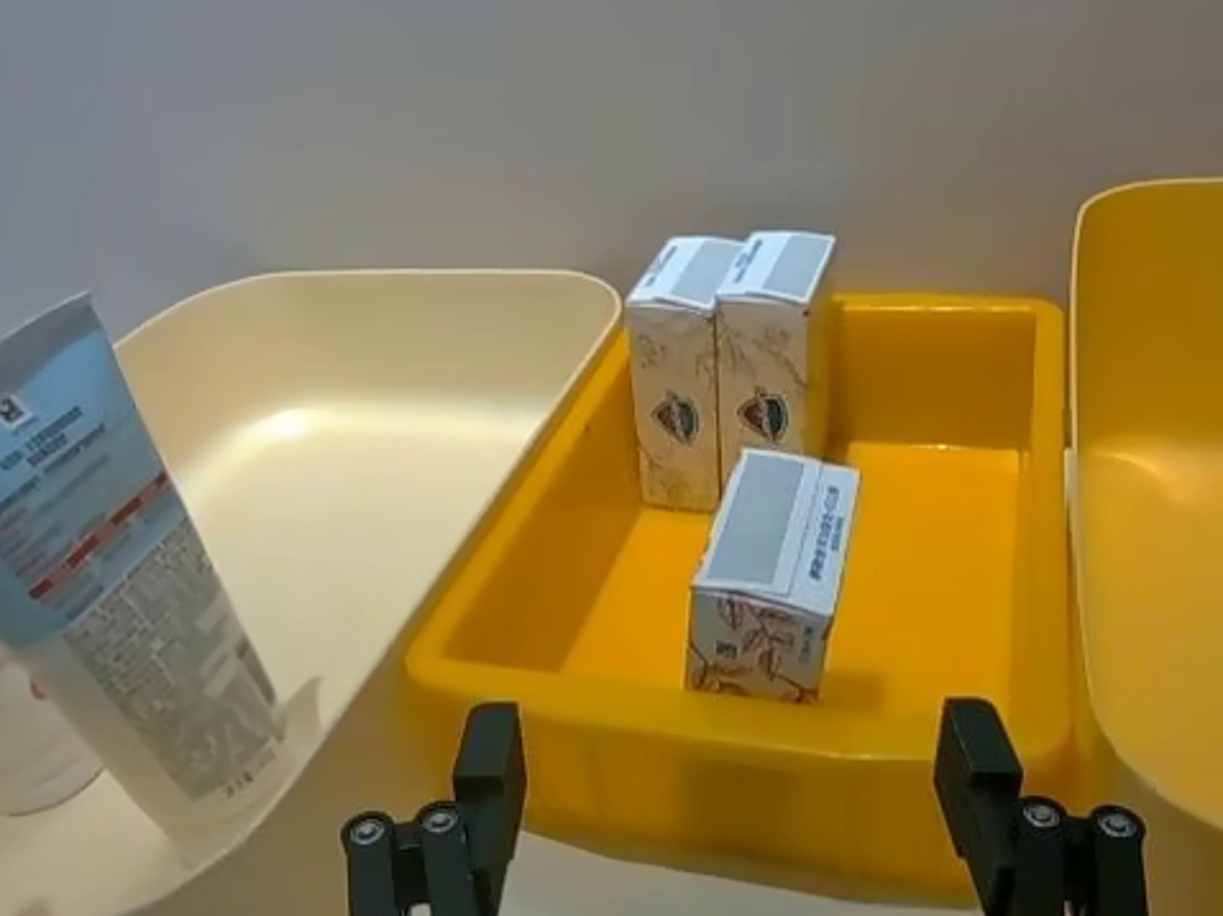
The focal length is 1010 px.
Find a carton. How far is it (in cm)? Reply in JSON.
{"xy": [776, 556], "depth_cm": 25.0}
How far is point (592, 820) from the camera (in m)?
0.314
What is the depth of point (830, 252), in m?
0.397
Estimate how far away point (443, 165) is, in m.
0.460
